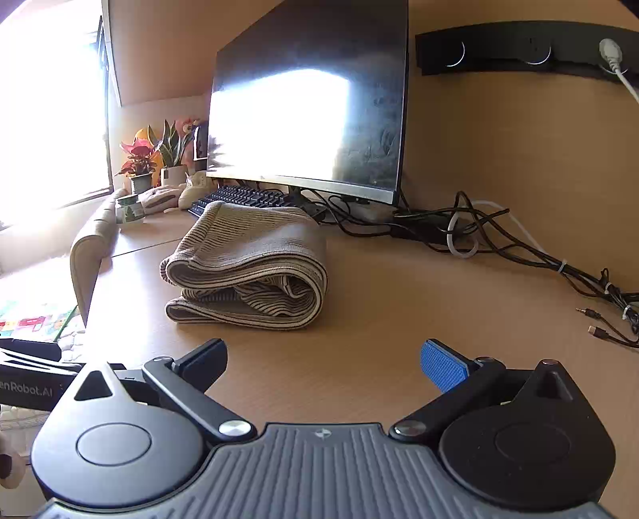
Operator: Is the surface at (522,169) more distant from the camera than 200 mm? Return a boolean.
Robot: True
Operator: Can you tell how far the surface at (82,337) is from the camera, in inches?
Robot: 25.0 in.
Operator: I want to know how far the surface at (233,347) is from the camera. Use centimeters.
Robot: 23.9 cm.
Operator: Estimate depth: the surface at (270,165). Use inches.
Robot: 20.6 in.
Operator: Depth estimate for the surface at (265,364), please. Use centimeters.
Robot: 22.0 cm.
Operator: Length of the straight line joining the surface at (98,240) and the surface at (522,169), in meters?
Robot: 0.710 m.
